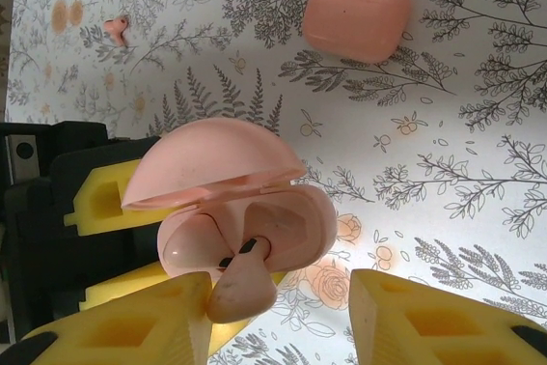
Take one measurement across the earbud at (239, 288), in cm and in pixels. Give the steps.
Actual size ≈ 1.5 cm
Opposite edges: (235, 255), (244, 319)
Size in pixels = √((244 - 235)² + (319 - 255)²) = 65 px
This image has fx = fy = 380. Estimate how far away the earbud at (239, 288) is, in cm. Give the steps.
Distance from the camera = focal length × actual size / size in pixels = 380 × 1.5 / 65 = 8.8 cm
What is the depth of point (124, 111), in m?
0.362
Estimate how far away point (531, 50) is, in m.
0.172
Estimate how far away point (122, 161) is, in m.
0.112
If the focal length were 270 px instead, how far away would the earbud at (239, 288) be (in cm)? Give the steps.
Distance from the camera = focal length × actual size / size in pixels = 270 × 1.5 / 65 = 6.2 cm
